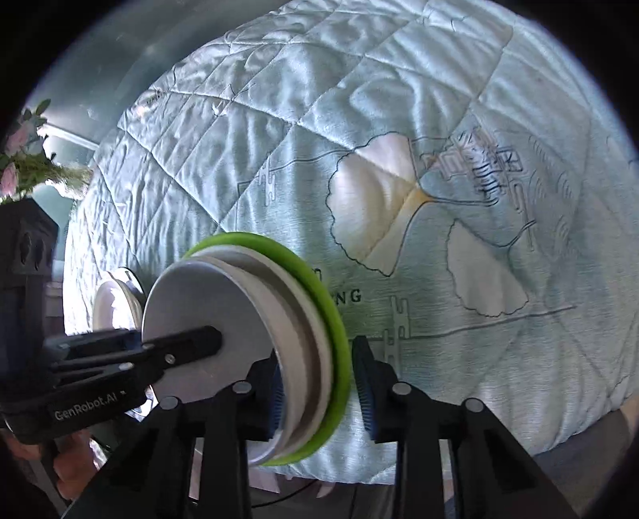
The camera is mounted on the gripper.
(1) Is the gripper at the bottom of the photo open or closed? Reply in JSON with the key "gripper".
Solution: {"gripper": "open"}
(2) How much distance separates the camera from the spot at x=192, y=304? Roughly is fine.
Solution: 12 centimeters
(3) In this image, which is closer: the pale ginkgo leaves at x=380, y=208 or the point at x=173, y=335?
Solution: The point at x=173, y=335
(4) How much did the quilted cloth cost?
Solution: Can't tell from the photo.
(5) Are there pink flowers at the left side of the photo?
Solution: Yes, there are pink flowers with green leaves at the left edge.
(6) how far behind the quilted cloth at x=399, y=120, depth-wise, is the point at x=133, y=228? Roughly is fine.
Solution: 10 centimeters
